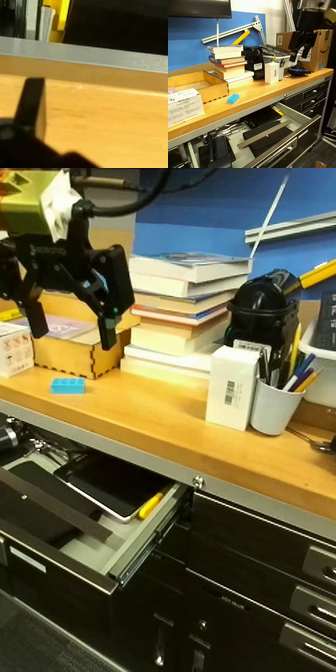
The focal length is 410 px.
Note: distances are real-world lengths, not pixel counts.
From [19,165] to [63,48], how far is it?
38.8cm

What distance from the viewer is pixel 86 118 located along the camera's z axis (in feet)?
1.479

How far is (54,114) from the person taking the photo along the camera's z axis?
17.63 inches

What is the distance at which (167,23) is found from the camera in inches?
20.65

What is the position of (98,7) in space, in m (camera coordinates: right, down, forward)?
(0.018, -0.097, 0.512)

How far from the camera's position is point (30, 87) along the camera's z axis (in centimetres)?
14.4

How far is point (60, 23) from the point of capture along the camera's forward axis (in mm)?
524

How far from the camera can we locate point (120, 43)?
21.17 inches

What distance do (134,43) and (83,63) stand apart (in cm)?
10.6

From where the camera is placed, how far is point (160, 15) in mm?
517

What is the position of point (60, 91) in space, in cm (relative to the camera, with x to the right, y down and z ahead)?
(-2.5, 0.8, 43.0)

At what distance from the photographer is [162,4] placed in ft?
1.669

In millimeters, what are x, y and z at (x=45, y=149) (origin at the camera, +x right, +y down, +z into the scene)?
(-10, 17, 104)

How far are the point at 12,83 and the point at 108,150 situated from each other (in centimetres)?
14.4

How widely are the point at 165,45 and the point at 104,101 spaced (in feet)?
0.497

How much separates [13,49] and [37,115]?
33.2 cm

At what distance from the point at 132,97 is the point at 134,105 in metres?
0.011

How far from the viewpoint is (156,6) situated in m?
0.510
